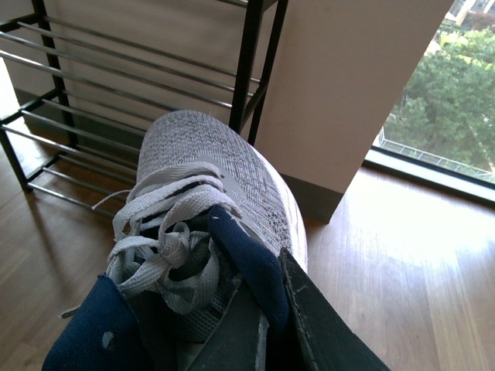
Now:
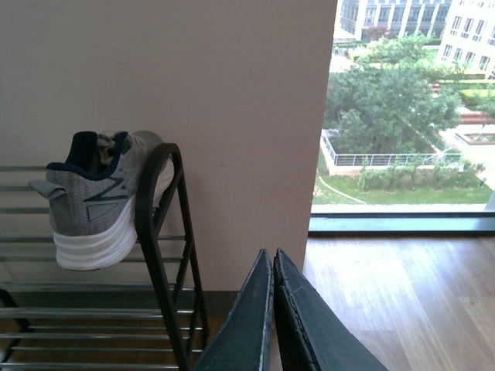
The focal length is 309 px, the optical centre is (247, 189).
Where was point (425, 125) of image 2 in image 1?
[492, 139]
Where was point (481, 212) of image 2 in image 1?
out of view
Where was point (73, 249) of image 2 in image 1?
hidden
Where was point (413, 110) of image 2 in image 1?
[486, 119]
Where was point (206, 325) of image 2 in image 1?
hidden
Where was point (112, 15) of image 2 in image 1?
out of view
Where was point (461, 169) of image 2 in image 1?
out of view
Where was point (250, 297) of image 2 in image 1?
on the gripper
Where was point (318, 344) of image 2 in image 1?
on the gripper
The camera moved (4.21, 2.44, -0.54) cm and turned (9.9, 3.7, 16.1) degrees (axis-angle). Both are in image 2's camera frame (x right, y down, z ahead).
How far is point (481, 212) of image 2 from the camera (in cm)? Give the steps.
In image 1: out of view, so can't triangulate
Depth ≈ 116.9 cm
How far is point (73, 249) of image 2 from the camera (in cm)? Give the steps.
In image 1: hidden, so can't triangulate
Depth ≈ 30.0 cm
